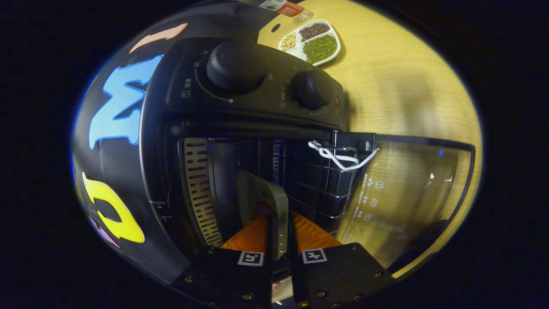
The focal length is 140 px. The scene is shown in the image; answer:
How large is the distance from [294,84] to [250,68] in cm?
4.4

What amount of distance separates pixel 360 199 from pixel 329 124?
0.12 metres

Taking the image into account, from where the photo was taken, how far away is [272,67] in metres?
0.08

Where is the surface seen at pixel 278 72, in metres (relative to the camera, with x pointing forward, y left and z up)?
(0.083, -0.002, 0.072)

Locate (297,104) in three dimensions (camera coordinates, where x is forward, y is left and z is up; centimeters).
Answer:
(9.7, -1.8, 4.7)

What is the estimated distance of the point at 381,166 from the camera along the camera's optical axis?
0.12m

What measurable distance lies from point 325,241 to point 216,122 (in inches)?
4.34

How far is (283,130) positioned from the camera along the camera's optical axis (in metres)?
0.10

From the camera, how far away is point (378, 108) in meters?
0.12

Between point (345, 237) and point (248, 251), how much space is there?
0.19 metres

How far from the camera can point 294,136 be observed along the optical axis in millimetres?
108

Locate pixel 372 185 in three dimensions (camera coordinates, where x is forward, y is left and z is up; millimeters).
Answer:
(135, -121, -38)

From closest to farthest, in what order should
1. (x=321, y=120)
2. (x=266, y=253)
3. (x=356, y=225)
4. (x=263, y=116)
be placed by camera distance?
(x=266, y=253) → (x=263, y=116) → (x=321, y=120) → (x=356, y=225)

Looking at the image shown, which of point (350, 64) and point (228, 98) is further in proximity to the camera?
point (350, 64)

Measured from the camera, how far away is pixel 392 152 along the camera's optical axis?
0.11m

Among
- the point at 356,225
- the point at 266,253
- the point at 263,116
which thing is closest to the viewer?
the point at 266,253

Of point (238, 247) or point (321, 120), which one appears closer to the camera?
point (238, 247)

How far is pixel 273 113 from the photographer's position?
0.287ft

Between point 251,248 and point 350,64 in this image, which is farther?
point 350,64

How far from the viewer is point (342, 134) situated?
12.8 centimetres

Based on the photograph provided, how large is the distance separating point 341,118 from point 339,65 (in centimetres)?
10.7

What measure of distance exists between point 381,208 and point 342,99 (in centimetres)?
16.2

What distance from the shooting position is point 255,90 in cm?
7.7
